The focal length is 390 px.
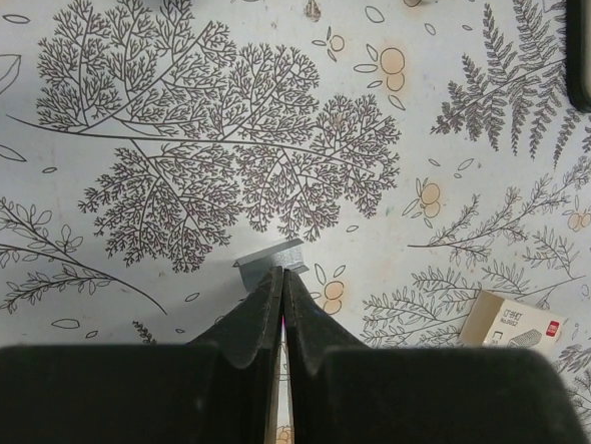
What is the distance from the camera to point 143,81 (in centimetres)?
12.3

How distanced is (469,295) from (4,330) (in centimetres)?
20.4

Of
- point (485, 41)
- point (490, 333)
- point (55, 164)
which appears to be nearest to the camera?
point (55, 164)

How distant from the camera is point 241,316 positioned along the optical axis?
9.6 cm

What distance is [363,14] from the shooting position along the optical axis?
143 mm

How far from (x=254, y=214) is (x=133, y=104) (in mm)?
56

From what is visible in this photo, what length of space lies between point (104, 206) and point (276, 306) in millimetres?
69

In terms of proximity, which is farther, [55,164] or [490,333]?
[490,333]

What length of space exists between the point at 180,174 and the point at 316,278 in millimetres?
70

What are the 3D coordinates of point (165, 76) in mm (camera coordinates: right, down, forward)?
(-41, -46, 125)

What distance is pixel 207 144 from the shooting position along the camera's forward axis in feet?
0.444

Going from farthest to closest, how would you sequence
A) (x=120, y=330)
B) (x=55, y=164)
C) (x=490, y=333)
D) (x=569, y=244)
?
1. (x=569, y=244)
2. (x=490, y=333)
3. (x=120, y=330)
4. (x=55, y=164)

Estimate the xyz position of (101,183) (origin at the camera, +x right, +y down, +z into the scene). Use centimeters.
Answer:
(-6.3, -1.2, 12.6)

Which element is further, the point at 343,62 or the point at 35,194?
the point at 343,62

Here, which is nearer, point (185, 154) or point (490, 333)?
point (185, 154)

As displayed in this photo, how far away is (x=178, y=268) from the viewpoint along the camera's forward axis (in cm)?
14.3

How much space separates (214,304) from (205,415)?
125 millimetres

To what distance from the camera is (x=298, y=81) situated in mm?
141

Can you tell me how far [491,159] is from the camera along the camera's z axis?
18.5 centimetres

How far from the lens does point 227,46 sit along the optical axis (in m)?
0.129

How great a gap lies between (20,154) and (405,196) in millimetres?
143

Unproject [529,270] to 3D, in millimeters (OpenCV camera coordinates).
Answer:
(130, 27, 218)

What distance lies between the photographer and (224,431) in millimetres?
40
